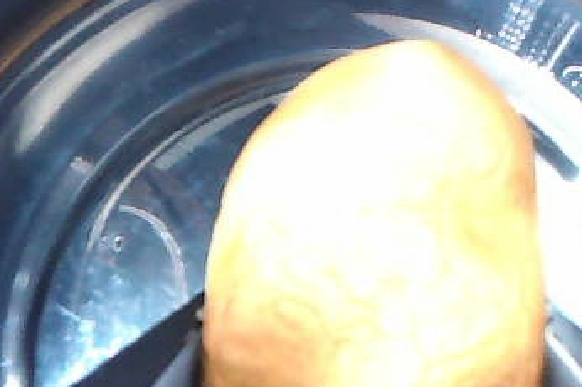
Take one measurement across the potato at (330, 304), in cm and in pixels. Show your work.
True size: about 4.6 cm
Opposite edges: (206, 301), (545, 311)
Apparent size = sqrt((545 - 206)^2 + (311 - 301)^2) = 339 px
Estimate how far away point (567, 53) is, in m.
0.16
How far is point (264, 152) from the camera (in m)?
0.10
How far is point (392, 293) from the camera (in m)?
0.09
